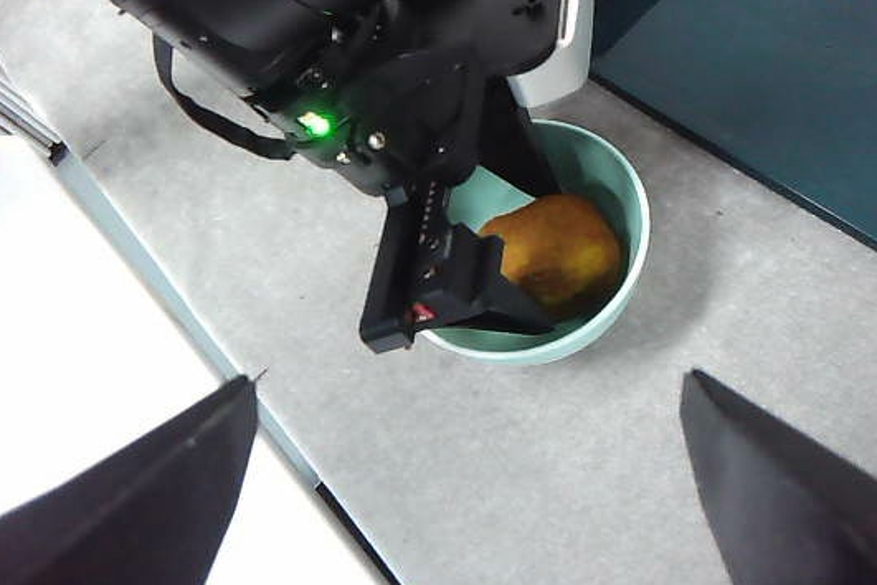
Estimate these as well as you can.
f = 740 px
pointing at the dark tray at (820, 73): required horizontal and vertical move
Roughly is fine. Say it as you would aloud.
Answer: right by one hundred seventy-eight millimetres, then up by two millimetres
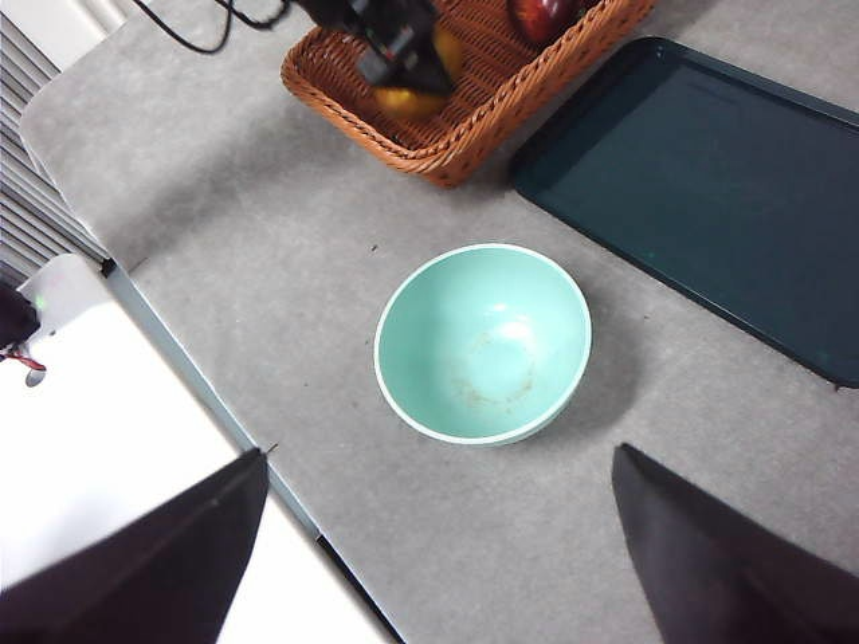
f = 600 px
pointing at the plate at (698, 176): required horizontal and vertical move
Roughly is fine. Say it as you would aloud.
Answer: right by one hundred sixty-eight millimetres, then up by sixteen millimetres
